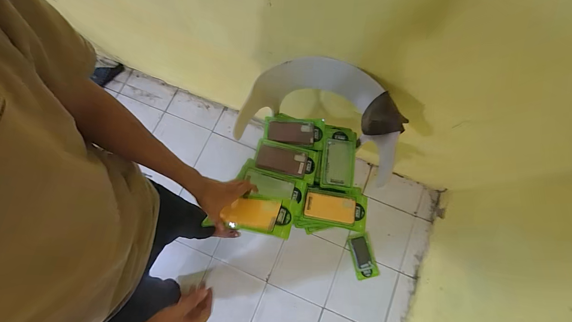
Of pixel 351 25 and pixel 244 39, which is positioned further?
pixel 244 39

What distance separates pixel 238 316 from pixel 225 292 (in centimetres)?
12.7

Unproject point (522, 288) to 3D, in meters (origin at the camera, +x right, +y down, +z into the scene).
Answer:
(0.846, 0.454, 0.924)

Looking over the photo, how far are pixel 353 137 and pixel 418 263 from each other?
817mm

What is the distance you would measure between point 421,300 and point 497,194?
59.0 cm

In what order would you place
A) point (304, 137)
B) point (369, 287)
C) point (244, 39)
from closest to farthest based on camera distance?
point (244, 39) < point (304, 137) < point (369, 287)

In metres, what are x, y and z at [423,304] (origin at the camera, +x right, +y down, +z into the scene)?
(0.637, 0.663, 1.197)

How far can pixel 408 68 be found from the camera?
793 mm

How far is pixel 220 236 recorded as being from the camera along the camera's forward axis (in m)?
1.294

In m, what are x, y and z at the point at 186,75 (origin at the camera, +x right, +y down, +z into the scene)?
(-0.504, -0.432, 1.310)

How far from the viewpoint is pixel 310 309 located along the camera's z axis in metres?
1.232

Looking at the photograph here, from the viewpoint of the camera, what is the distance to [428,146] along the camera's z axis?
3.437 ft

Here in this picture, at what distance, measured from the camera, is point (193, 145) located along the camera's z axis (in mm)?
1432

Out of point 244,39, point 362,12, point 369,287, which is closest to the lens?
point 362,12

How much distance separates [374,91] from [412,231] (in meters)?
0.875

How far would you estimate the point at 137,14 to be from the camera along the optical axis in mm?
929

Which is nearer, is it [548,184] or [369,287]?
[548,184]

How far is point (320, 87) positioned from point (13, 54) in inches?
28.49

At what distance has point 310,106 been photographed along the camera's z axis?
106.9cm

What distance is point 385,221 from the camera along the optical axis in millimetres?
1335

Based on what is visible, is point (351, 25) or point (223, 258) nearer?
point (351, 25)

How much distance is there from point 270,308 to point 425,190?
1.017 m

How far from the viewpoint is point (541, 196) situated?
3.084 ft
